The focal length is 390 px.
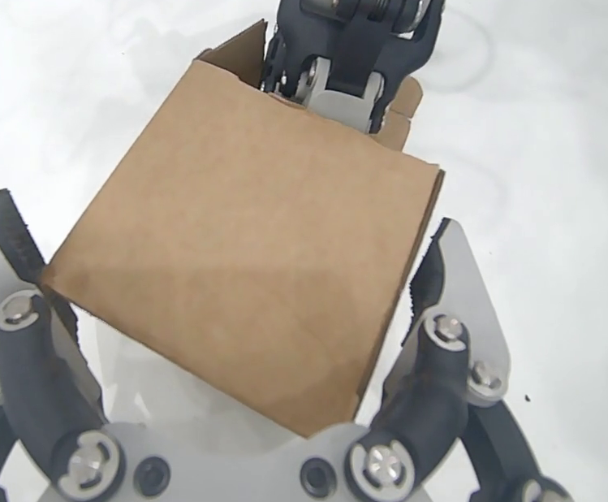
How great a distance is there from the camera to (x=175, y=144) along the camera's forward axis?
102 millimetres

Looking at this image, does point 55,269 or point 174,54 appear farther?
point 174,54

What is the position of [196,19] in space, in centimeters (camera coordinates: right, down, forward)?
(-6.4, -14.1, 21.6)

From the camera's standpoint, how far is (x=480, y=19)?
0.250 meters

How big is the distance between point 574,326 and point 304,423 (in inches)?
6.44

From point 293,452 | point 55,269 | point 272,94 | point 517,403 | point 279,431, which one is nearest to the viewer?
point 293,452

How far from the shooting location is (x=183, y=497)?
0.058 metres

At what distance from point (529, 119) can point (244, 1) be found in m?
0.183

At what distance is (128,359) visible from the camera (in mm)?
158

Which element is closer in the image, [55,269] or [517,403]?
[55,269]

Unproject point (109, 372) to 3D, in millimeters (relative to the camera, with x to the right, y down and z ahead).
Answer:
(-79, 50, 155)

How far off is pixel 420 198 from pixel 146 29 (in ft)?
0.649

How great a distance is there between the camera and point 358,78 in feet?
0.369

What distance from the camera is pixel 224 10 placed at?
0.724 ft

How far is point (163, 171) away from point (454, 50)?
0.707 ft

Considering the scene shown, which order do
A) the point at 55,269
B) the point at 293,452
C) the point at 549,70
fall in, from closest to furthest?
the point at 293,452 < the point at 55,269 < the point at 549,70

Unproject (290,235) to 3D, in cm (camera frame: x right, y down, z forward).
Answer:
(-0.3, -0.4, 9.8)

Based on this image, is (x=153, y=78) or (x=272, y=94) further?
(x=153, y=78)

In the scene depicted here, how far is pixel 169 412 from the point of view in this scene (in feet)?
0.509

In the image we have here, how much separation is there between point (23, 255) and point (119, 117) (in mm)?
131

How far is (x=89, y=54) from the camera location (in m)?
0.197

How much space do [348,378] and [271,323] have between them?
20 mm

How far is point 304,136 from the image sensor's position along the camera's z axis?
108mm
